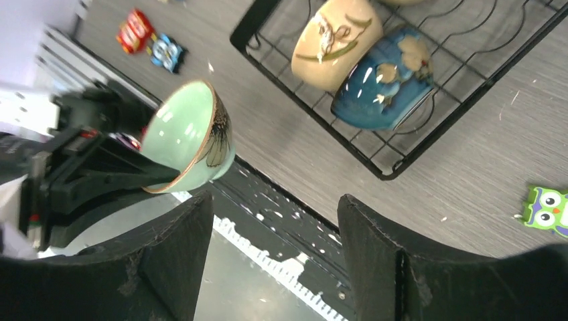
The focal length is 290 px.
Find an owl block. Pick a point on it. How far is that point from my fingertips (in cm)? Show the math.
Where the fingertips would meet: at (274, 199), depth ≈ 14.9 cm
Owl block: at (545, 215), depth ≈ 32.9 cm
Ahead = object depth − fingertip depth = 32.9 − 14.9 = 18.0 cm
Right of the fingertips ≈ 30.7 cm
Down from the fingertips ≈ 4.1 cm
Total distance = √(ahead² + right² + down²) = √(18.0² + 30.7² + 4.1²) = 35.8 cm
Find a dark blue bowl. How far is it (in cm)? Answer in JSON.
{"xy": [385, 88], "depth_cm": 27.7}
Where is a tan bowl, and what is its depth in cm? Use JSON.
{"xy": [341, 33], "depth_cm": 29.3}
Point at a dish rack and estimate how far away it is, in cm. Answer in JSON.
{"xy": [481, 33], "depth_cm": 34.5}
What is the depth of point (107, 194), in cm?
24.7
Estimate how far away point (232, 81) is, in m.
0.47
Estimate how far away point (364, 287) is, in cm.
10.4
